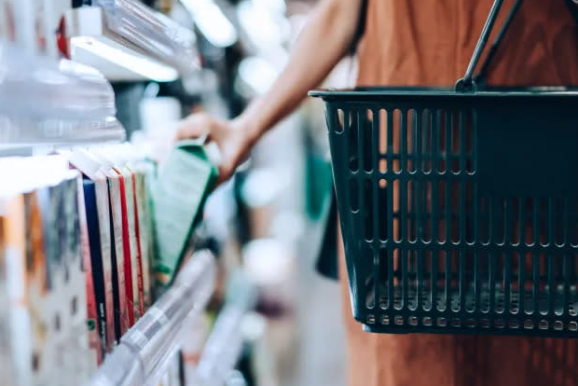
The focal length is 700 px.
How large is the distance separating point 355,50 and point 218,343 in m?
1.44

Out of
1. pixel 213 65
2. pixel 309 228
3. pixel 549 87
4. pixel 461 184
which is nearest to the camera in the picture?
pixel 461 184

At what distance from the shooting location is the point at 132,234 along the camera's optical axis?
3.82ft

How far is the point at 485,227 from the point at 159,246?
0.58 metres

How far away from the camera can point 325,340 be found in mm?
4205

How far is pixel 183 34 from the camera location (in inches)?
66.4

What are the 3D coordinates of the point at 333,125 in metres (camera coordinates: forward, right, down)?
(0.86, 0.05, -0.08)

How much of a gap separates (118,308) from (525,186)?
0.62m

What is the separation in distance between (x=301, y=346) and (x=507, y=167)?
3.37 metres

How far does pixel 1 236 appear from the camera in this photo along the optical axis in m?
0.66

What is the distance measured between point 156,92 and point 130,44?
3.24 feet

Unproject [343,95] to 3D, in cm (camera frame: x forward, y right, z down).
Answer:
(83, 7, -12)

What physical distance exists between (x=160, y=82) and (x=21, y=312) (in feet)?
4.82

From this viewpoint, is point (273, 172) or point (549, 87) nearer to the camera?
point (549, 87)

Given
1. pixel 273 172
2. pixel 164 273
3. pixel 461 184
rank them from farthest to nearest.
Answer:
pixel 273 172, pixel 164 273, pixel 461 184

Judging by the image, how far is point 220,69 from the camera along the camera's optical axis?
326 cm

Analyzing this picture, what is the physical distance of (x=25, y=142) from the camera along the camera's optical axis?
659 millimetres

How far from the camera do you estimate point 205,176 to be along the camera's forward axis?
1.19m

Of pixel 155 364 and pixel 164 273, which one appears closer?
pixel 155 364

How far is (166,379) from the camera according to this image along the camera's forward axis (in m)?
1.59

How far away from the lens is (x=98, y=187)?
3.20ft

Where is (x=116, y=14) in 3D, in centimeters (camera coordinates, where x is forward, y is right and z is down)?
(103, -26, -27)

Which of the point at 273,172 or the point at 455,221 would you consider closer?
the point at 455,221
